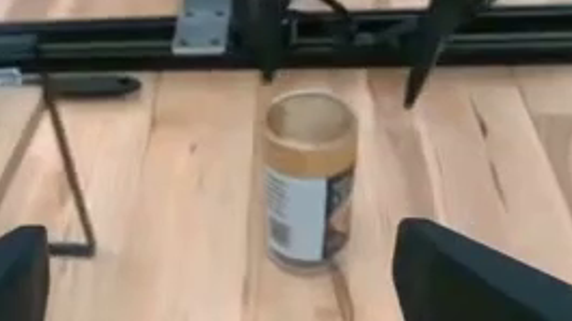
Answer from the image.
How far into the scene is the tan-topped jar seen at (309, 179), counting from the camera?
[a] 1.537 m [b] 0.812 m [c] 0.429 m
c
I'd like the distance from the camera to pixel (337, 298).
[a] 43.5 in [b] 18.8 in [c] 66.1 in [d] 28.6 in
b
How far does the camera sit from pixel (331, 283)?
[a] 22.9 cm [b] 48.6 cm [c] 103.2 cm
b
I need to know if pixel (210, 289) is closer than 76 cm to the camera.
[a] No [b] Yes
b
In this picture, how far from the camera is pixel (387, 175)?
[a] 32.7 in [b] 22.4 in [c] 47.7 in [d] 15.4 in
b
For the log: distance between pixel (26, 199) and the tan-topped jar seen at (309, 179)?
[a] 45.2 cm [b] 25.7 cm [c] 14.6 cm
b
